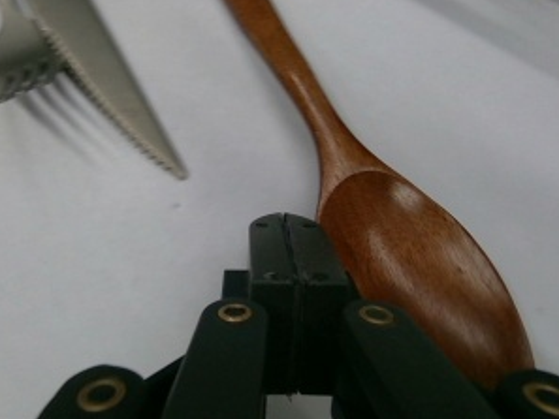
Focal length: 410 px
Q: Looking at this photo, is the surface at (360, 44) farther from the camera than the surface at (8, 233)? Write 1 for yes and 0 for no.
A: 1
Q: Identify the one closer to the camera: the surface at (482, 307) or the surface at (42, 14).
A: the surface at (482, 307)
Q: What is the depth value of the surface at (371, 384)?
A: 5.9 cm
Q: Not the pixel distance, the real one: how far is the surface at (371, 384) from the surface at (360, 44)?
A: 11.3 cm
